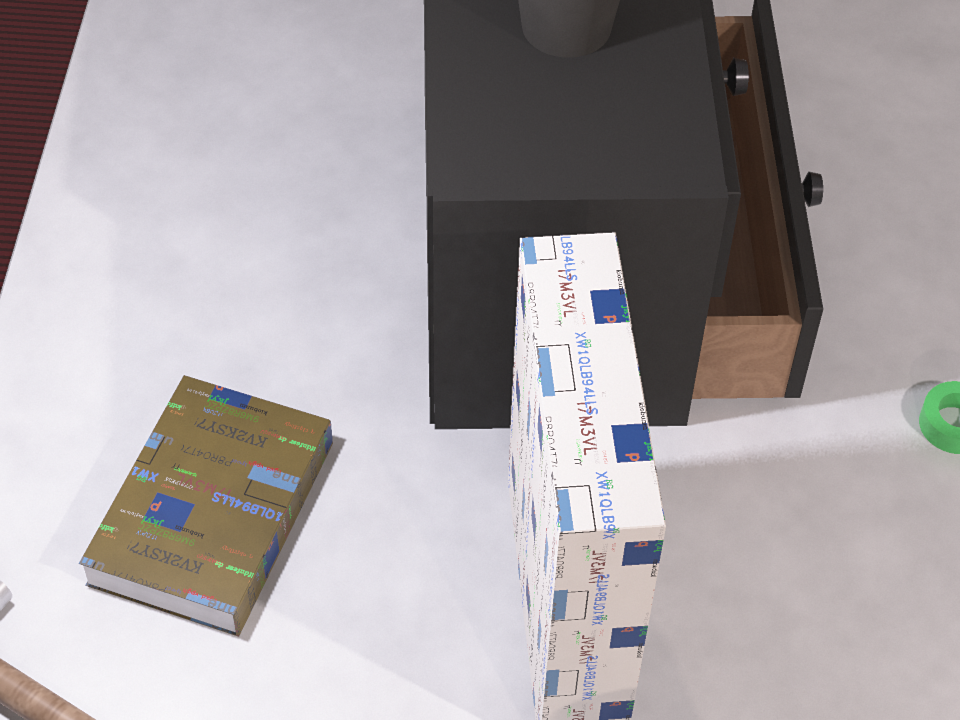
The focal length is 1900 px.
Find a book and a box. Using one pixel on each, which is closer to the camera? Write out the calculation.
Book: at (208, 505), depth ≈ 134.0 cm
Box: at (581, 480), depth ≈ 106.5 cm
Depths: 106.5 < 134.0
Closer to the camera: box
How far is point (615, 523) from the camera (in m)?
1.048
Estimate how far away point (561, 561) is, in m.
1.069
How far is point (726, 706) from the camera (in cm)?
128.8
